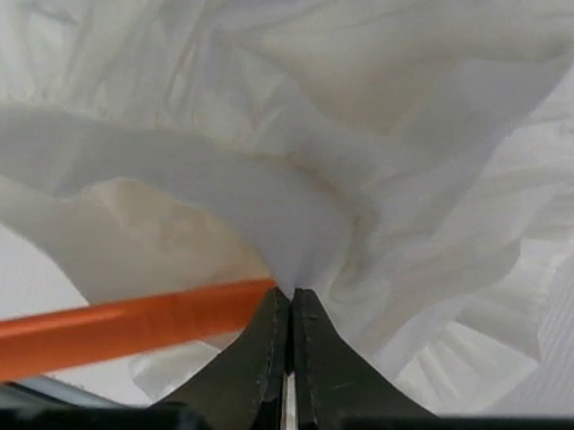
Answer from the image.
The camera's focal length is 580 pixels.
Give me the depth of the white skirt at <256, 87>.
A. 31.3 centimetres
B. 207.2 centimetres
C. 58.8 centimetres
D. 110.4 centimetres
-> A.
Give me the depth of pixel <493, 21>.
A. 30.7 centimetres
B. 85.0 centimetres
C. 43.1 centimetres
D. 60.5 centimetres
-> A.
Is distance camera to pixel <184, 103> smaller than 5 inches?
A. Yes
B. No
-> B.
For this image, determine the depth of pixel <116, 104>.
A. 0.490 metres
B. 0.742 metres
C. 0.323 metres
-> C.
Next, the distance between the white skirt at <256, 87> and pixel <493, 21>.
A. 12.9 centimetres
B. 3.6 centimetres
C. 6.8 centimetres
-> A.
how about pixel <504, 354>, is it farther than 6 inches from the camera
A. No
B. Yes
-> B.
